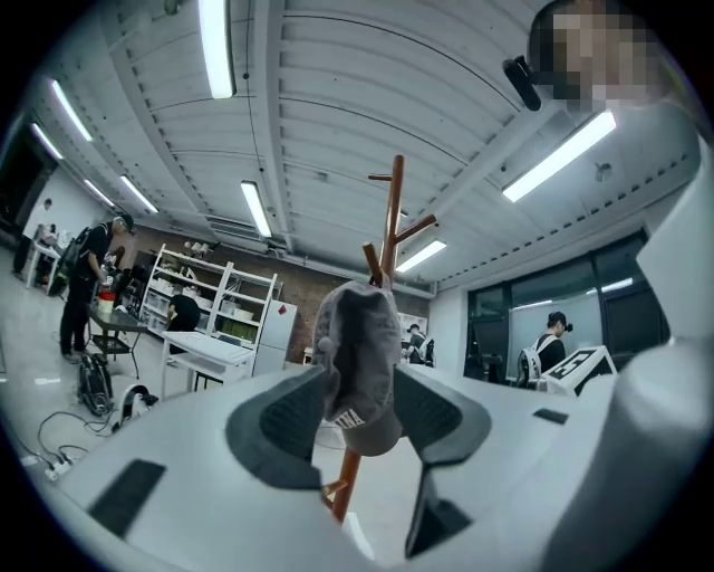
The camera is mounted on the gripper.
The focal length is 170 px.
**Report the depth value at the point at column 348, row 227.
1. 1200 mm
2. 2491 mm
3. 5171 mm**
2

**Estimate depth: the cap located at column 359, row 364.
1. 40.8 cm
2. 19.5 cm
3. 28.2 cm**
2

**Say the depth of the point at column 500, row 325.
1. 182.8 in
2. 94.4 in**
2

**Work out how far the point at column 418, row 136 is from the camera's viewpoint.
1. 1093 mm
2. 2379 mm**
1

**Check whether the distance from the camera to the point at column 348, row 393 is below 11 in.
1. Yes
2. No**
1

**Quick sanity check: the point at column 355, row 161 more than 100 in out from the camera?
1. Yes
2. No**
2

